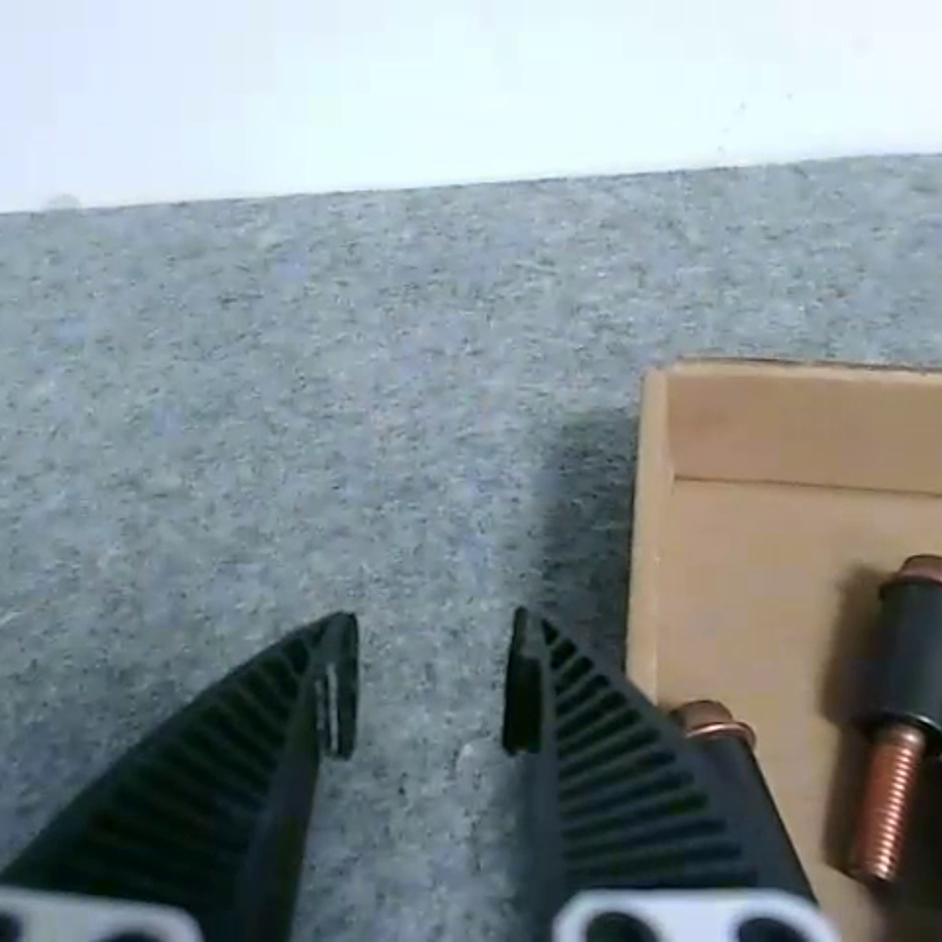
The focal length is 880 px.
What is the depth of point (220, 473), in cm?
26.7
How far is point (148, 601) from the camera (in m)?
0.237
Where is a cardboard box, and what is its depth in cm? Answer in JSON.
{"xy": [791, 479], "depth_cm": 23.5}
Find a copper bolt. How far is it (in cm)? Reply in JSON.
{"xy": [897, 750], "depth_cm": 18.0}
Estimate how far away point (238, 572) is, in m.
0.241
